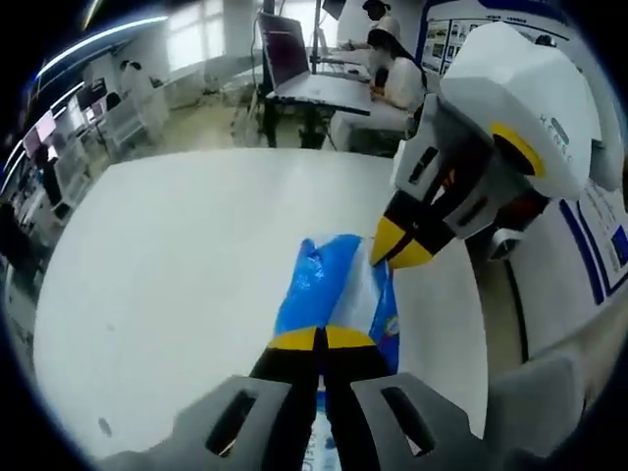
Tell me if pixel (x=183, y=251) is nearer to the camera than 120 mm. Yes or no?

No

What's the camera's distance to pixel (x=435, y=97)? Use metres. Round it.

0.08 m.

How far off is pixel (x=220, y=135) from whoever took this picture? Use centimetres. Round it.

210 cm from the camera.

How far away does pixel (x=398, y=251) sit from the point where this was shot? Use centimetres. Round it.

14 cm, roughly.

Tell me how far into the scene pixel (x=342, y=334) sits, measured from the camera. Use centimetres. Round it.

Maybe 9 cm.

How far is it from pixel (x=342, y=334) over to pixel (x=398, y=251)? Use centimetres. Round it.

About 8 cm.

